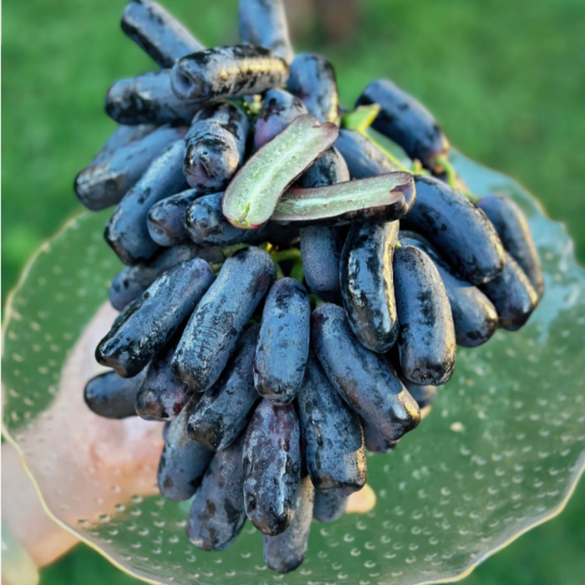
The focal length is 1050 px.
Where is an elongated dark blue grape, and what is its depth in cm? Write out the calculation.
Position in the image: (221, 317)
Edge pixels: (186, 381), (260, 249)
Size in the image = sqrt((260 - 186)**2 + (381 - 249)**2) = 151 px
True size ~ 3.9 cm
Depth = focal length * true size / size in the image = 1050 * 3.9 / 151 = 27.1 cm
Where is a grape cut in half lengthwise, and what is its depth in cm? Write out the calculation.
Position in the image: (275, 170)
Edge pixels: (228, 220), (326, 122)
Size in the image = sqrt((326 - 228)**2 + (220 - 122)**2) = 139 px
True size ~ 3.7 cm
Depth = focal length * true size / size in the image = 1050 * 3.7 / 139 = 27.9 cm
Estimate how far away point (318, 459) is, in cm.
27.5
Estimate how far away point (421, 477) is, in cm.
36.3
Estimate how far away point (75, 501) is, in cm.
34.5
